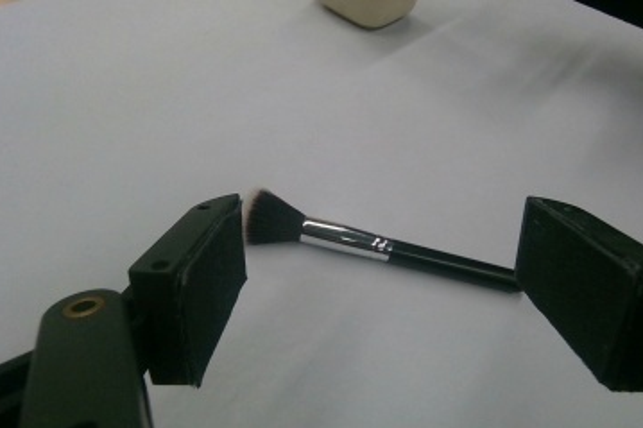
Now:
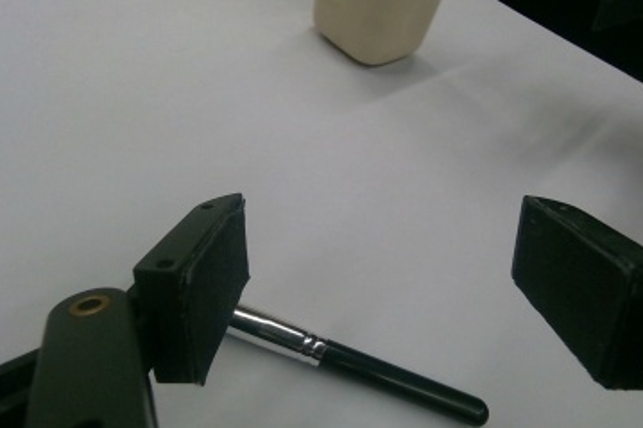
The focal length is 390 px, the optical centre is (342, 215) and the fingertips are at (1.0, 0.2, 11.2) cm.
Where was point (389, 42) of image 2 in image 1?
[387, 4]
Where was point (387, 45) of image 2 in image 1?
[386, 7]
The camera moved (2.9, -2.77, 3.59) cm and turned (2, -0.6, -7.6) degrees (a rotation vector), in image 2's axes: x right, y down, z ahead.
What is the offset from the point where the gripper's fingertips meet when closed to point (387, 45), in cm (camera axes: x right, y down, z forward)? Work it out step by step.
Match in image 1: (386, 7)
Lens distortion: small
Without the rotation = (386, 7) rotated by (-2, 0.6, 7.6) degrees = (415, 32)
Parallax in x = 415 − 387 = 28 px
Pixels from centre = 415 − 342 = 73 px
Depth = (focal length × move right − pixels from centre × move ahead) ÷ parallax = (390 × 2.9 − 73 × 3.59) ÷ 28 = (1131 − 262.07) ÷ 28 = 868.93 ÷ 28 = 31.0 cm
Right of the camera = (x − centre x) × depth ÷ focal length = (387 − 342) × 31.0 ÷ 390 = 3.6 cm
Down from the camera = (y − centre y) × depth ÷ focal length = (45 − 215) × 31.0 ÷ 390 = -13.5 cm
Offset = (right, down, depth) − fingertips = (3.6, -13.5, 31.0) − (1.0, 0.2, 11.2) = (2.6, -13.7, 19.8) cm
Is that point where the fingertips would close? no
